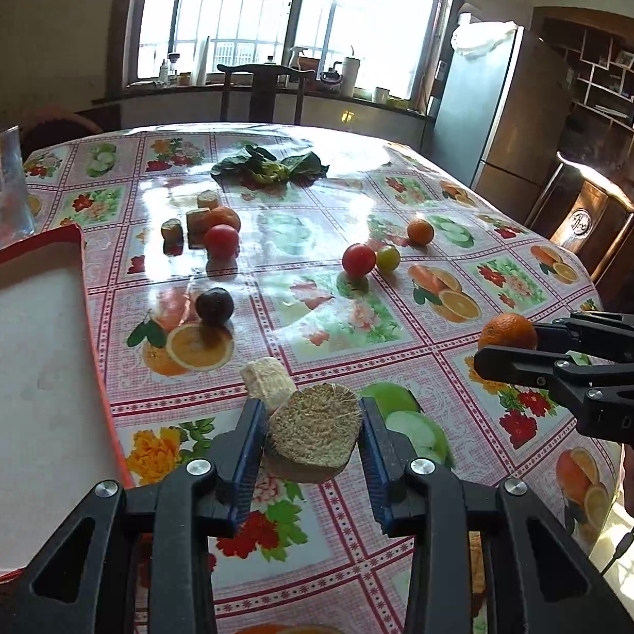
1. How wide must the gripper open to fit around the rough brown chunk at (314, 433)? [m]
0.029 m
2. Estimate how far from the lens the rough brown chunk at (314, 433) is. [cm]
9.8 cm
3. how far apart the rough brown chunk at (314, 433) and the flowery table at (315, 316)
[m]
0.156 m
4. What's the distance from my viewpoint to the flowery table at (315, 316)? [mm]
249 mm
